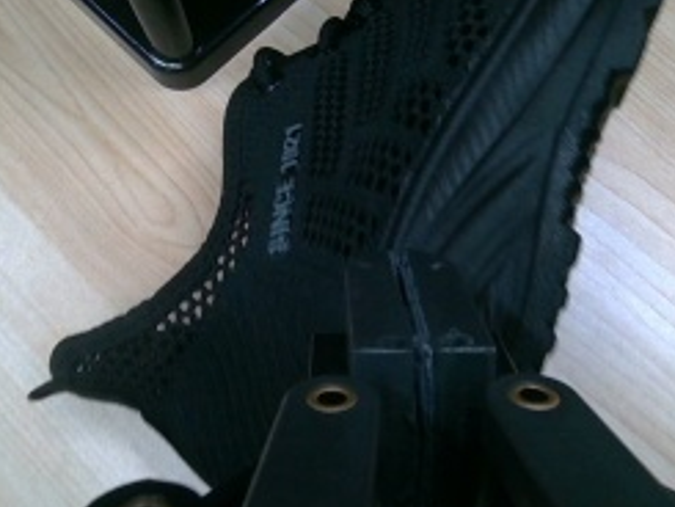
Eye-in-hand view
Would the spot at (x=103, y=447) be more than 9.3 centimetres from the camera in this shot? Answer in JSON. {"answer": true}
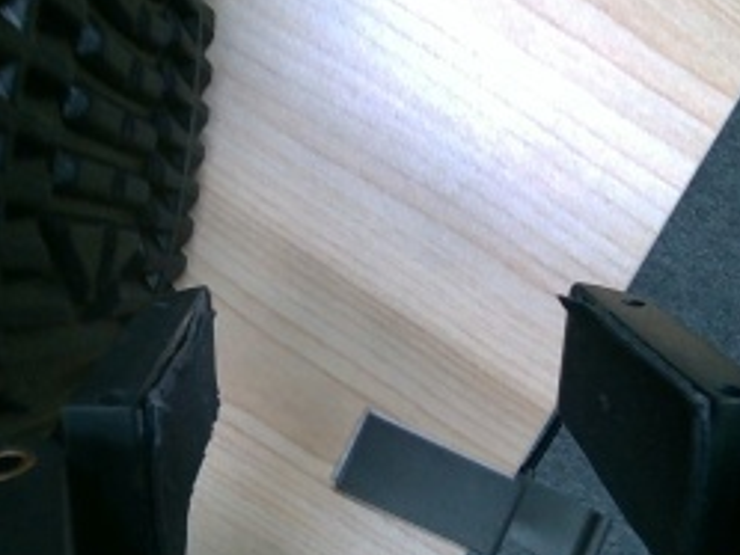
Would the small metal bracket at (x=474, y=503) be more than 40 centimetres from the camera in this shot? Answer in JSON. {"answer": false}
